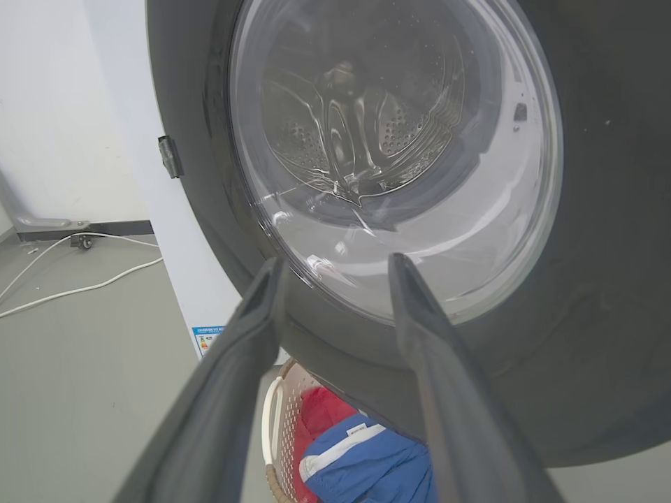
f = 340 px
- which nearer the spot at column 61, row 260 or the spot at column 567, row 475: The spot at column 567, row 475
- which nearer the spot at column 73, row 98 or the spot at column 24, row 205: The spot at column 73, row 98
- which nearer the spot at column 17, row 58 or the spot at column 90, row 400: The spot at column 90, row 400
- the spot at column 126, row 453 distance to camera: 56.9 centimetres
